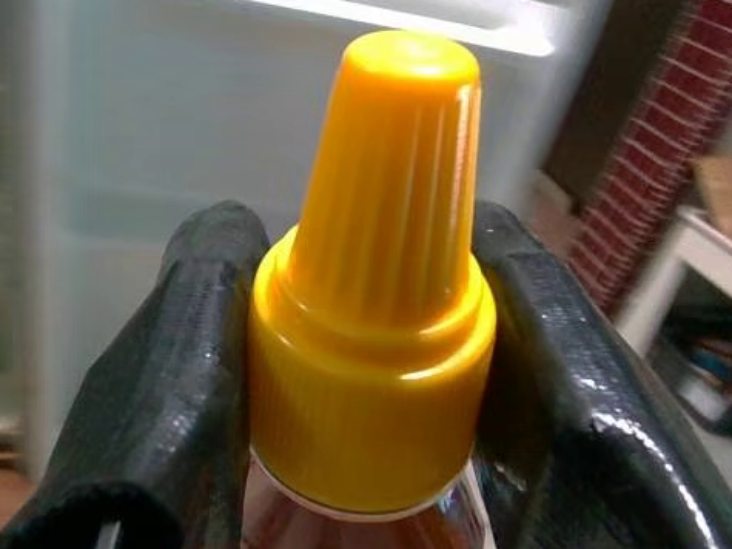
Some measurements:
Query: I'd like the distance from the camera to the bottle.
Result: around 6.3 centimetres
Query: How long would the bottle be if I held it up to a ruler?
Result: around 5.6 centimetres
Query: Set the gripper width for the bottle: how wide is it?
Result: around 2.6 centimetres
